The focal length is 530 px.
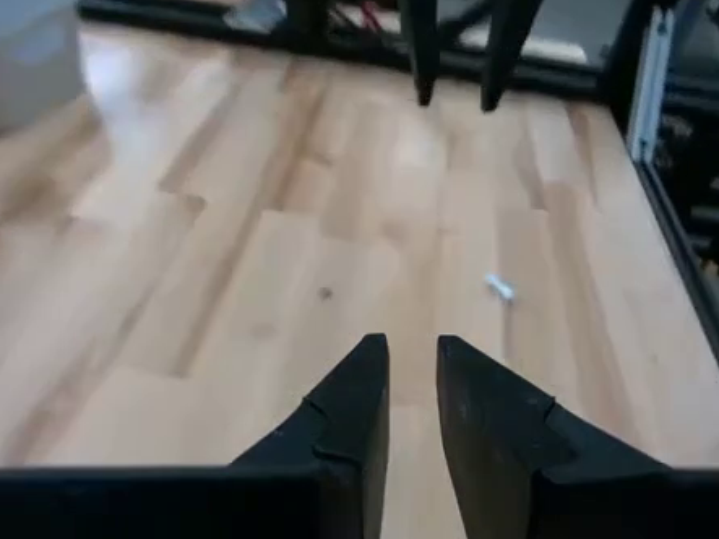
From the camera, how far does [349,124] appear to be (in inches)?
19.70

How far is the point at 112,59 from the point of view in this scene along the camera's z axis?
0.546m

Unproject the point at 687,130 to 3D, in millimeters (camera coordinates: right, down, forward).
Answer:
(369, -156, 582)

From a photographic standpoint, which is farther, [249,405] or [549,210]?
[549,210]

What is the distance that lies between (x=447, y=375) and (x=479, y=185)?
0.375 m

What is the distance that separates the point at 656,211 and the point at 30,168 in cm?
51.2

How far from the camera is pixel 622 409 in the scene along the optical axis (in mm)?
300

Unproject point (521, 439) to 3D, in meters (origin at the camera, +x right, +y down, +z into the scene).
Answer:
(0.020, 0.021, 0.065)

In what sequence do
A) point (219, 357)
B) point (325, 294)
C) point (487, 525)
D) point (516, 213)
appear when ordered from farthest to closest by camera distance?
point (516, 213), point (325, 294), point (219, 357), point (487, 525)

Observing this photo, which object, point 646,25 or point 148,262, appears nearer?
point 148,262

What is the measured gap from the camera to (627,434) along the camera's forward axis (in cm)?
28.9

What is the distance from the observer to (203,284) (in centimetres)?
33.7

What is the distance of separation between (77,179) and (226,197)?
114mm

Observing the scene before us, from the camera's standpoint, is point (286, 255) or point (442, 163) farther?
point (442, 163)

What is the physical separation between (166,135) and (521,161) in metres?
0.318

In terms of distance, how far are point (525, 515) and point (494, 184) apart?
0.414 m

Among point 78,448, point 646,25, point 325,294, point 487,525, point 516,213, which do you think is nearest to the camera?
point 487,525

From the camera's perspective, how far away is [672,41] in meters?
0.515

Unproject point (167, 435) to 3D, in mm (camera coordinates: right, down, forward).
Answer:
(-96, 83, 264)

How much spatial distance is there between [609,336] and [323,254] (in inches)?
7.78

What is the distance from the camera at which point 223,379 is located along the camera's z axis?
11.41 inches

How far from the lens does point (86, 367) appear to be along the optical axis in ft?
0.939

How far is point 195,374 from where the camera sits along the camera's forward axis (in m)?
0.290
